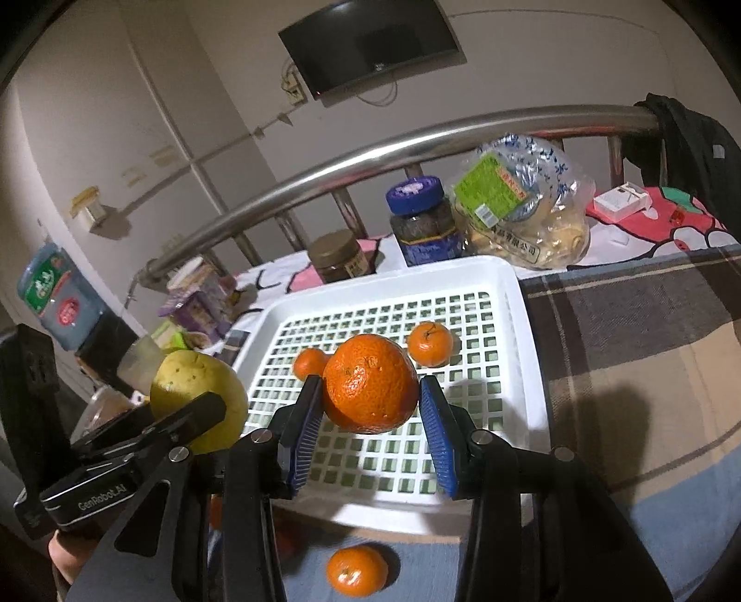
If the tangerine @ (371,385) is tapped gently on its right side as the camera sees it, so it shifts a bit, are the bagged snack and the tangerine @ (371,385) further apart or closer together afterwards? further apart
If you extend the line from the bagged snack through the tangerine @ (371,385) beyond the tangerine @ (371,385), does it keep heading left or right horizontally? left
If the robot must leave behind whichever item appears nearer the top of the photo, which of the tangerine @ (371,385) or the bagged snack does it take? the tangerine
